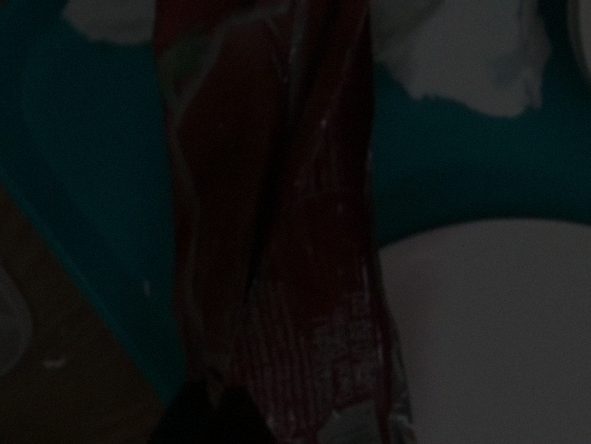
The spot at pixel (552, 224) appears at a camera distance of two hundred fourteen millimetres.
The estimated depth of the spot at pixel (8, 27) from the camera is two hundred fourteen millimetres.
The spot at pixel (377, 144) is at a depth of two hundred thirty millimetres.
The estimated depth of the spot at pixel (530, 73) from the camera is two hundred twelve millimetres.
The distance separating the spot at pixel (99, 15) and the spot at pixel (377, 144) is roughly one hundred eleven millimetres.
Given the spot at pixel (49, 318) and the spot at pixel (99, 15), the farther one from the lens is the spot at pixel (49, 318).
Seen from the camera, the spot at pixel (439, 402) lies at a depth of two hundred fifty-three millimetres.
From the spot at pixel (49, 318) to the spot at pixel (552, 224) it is two hundred six millimetres.
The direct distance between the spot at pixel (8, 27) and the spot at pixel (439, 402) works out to two hundred twenty-three millimetres.
